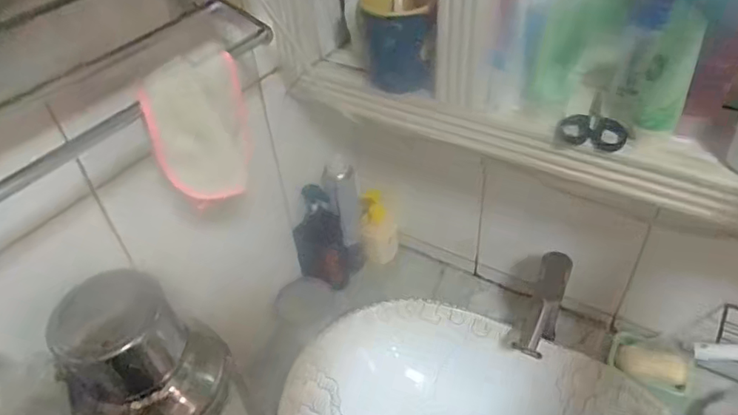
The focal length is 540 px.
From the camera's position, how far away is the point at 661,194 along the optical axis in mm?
543

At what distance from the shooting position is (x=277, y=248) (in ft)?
2.837

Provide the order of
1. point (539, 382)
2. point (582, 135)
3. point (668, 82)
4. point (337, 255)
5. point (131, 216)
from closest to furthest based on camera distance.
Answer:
point (668, 82) → point (582, 135) → point (131, 216) → point (539, 382) → point (337, 255)

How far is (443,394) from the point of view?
0.856 metres

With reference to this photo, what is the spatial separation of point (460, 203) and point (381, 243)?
179mm

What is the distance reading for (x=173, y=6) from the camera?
1.881 feet

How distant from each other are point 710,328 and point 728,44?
458 mm

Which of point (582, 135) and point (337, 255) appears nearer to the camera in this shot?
point (582, 135)

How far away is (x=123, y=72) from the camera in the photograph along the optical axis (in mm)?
530

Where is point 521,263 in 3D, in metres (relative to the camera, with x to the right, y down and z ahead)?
(0.266, 0.098, 0.918)

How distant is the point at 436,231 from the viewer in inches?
38.87

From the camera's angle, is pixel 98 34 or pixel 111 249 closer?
pixel 98 34

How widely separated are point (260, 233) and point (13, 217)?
363 millimetres

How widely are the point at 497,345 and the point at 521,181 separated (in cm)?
26.7

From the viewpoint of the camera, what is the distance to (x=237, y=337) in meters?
0.843

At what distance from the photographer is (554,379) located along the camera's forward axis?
2.673 ft

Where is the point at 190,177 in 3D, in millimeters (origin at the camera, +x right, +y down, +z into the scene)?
(-159, -27, 490)

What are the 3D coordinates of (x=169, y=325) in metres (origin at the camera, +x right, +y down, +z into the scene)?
(-0.189, 0.113, 0.518)

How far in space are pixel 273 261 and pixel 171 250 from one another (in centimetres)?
19.2

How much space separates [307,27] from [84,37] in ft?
0.947

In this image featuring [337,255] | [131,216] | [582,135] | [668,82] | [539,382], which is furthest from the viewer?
[337,255]

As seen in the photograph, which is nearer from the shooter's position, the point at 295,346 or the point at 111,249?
the point at 111,249

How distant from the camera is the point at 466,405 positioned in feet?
2.772
